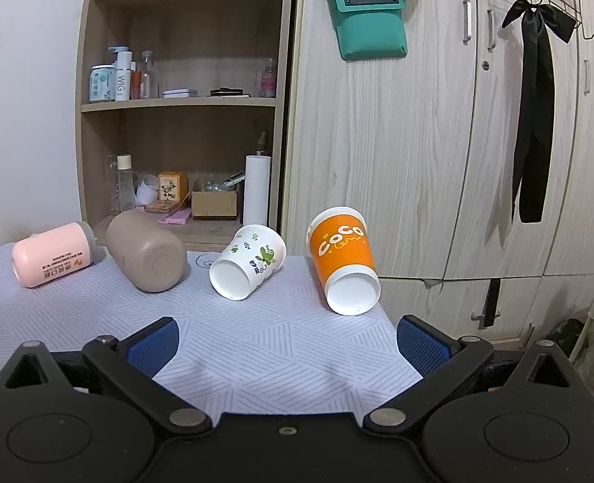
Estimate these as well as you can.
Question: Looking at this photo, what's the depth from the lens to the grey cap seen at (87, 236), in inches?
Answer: 14.6 inches from the camera.

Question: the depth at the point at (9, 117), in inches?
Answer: 34.8 inches, roughly.

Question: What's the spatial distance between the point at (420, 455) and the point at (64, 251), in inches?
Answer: Somewhere around 16.7 inches.

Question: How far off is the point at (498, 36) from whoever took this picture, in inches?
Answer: Roughly 21.3 inches.

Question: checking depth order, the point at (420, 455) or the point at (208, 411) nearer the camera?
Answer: That's the point at (420, 455).

